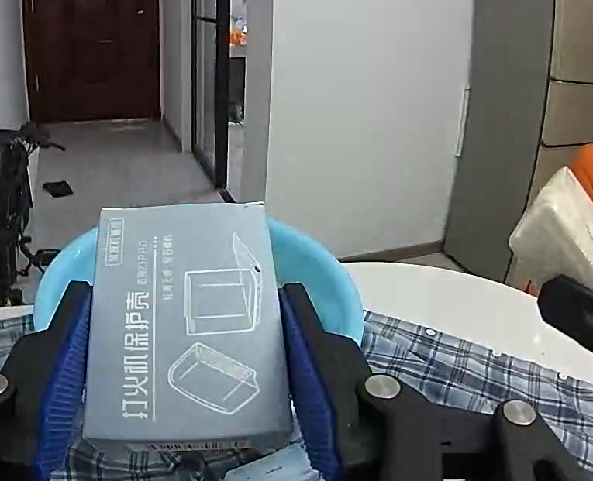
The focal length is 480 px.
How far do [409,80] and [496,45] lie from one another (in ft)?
1.375

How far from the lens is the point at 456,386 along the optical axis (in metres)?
0.489

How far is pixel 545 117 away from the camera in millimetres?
1599

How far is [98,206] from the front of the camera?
8.188 feet

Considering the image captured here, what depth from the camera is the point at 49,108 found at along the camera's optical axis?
3.686m

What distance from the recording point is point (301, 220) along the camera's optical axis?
1.952 metres

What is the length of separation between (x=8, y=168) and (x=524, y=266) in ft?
3.766

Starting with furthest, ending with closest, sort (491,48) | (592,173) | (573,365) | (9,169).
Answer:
(491,48)
(9,169)
(592,173)
(573,365)

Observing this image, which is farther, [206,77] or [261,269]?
[206,77]

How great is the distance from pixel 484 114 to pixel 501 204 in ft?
1.273

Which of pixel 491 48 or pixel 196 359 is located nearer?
pixel 196 359

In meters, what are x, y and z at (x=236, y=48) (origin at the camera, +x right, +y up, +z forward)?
(-0.347, 1.202, 2.806)

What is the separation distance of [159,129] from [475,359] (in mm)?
3791

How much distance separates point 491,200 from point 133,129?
3.046 m

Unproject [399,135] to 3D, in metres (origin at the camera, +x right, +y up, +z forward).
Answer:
(0.444, 0.422, 1.945)

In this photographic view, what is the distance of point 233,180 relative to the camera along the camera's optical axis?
2908mm

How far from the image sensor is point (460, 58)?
1.889m

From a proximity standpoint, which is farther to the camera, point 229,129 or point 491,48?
point 229,129

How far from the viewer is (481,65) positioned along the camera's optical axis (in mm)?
1859

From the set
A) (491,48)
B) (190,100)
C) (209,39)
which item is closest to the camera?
(491,48)

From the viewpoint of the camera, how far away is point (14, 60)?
2917 millimetres

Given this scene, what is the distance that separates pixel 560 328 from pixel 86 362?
0.158 m

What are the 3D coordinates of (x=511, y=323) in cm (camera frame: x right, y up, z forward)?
(32.1, -12.8, 64.9)
